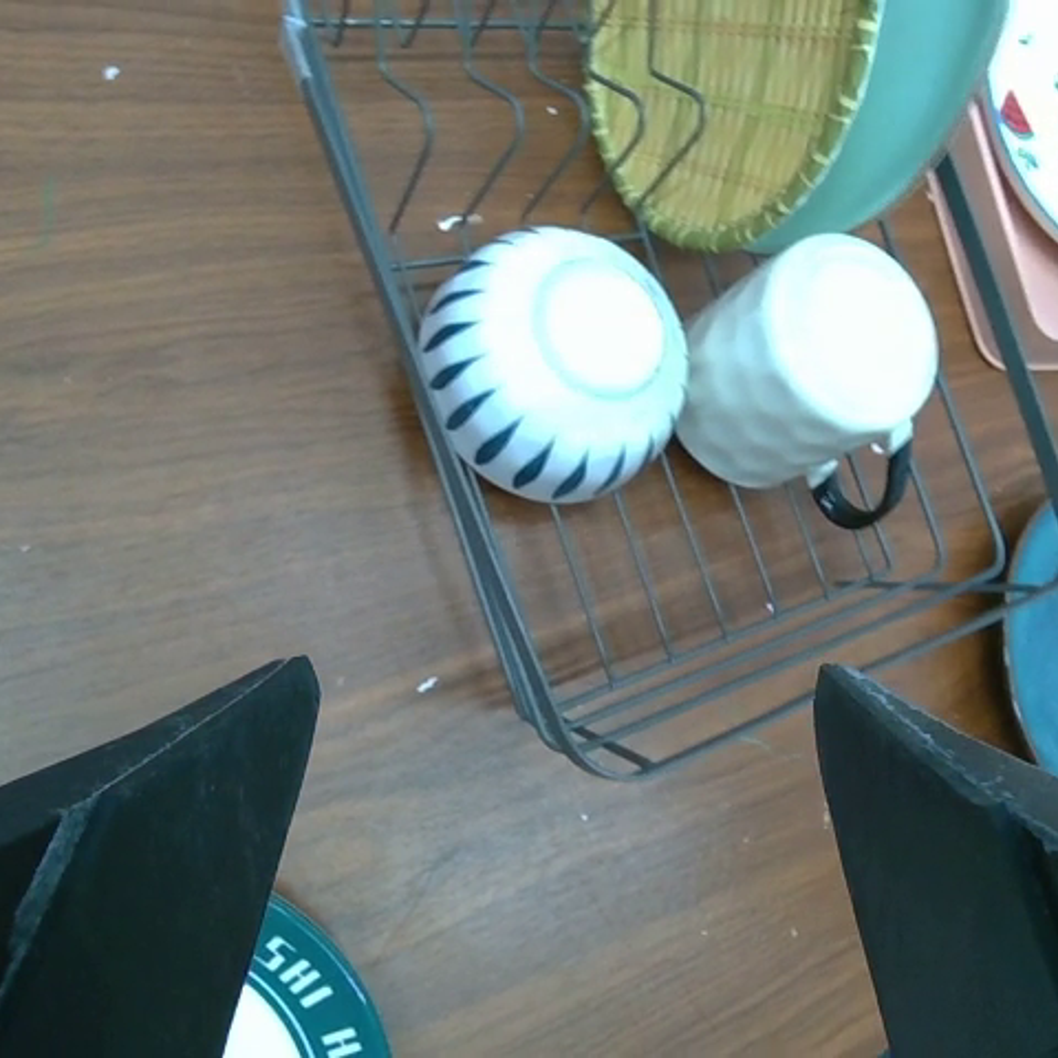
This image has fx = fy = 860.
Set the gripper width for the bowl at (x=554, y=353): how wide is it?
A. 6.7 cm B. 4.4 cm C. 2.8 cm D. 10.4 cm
D
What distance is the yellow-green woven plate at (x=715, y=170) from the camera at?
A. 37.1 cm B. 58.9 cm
A
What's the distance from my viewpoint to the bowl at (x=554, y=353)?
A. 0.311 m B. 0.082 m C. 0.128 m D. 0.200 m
A
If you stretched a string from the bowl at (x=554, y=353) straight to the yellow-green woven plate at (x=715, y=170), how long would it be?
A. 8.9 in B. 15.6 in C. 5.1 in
C
